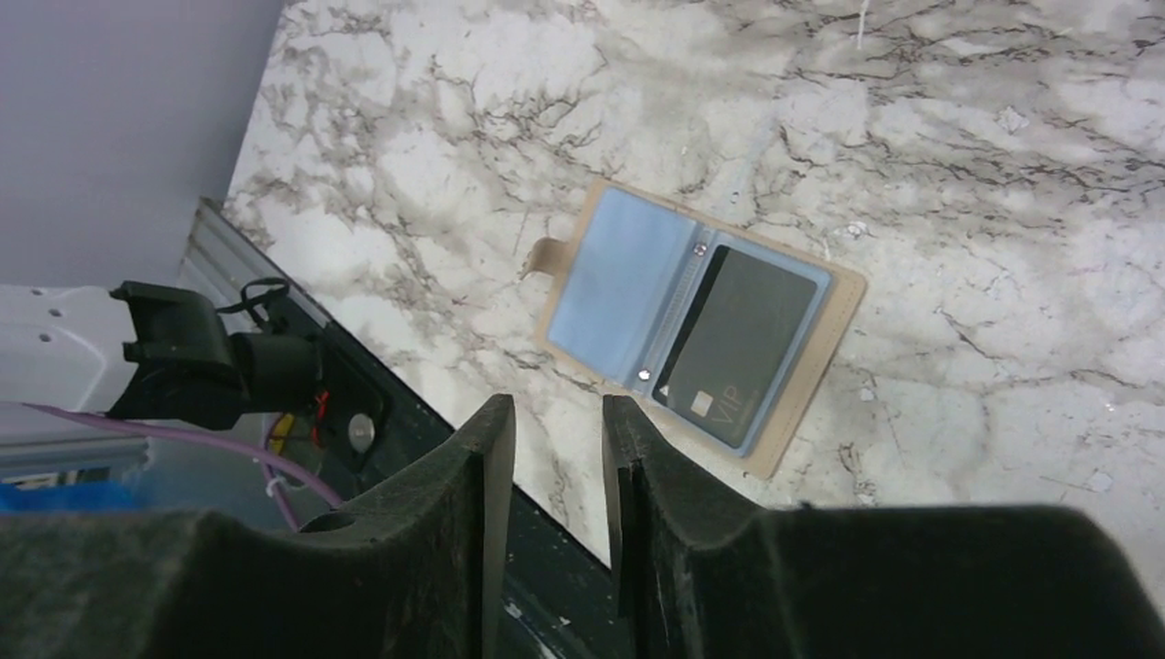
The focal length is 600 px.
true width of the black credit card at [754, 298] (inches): 2.0
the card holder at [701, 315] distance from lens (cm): 29.4
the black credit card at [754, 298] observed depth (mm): 281
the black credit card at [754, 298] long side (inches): 3.4
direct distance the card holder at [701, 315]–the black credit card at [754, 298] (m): 0.027
